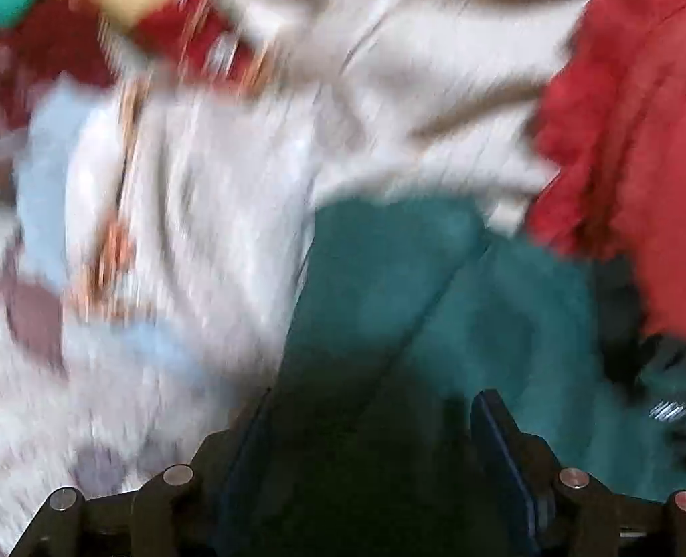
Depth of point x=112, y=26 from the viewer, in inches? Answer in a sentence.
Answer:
Point x=112, y=26 is at a depth of 10.6 in.
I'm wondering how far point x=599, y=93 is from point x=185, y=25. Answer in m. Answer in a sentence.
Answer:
The estimated distance from point x=599, y=93 to point x=185, y=25 is 0.308 m.
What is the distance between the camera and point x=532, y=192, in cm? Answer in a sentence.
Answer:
Measured from the camera, point x=532, y=192 is 23.3 cm away.
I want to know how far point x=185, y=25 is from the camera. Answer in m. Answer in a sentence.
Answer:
Relative to the camera, point x=185, y=25 sits at a depth of 0.273 m.
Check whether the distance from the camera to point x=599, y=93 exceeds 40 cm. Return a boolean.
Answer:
false
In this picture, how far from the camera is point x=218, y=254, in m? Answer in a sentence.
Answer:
The z-distance from the camera to point x=218, y=254 is 0.167 m.
